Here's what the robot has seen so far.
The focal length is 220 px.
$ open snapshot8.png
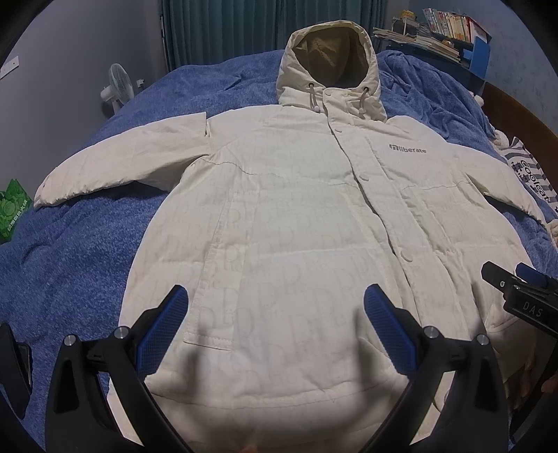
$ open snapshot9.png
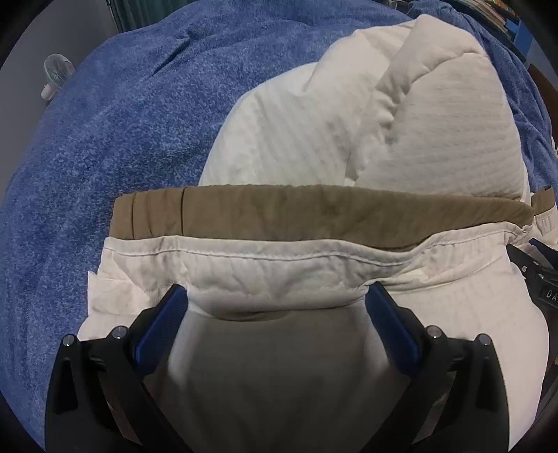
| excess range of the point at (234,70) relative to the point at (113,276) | 4.9 cm. |
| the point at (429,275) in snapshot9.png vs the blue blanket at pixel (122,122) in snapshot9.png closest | The point at (429,275) in snapshot9.png. |
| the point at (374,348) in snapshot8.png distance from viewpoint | 11.1 cm. |
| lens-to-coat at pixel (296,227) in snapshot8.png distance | 19.9 cm. |
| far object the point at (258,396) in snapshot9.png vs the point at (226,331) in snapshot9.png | The point at (226,331) in snapshot9.png. |
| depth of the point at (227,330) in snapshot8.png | 12.9 cm. |
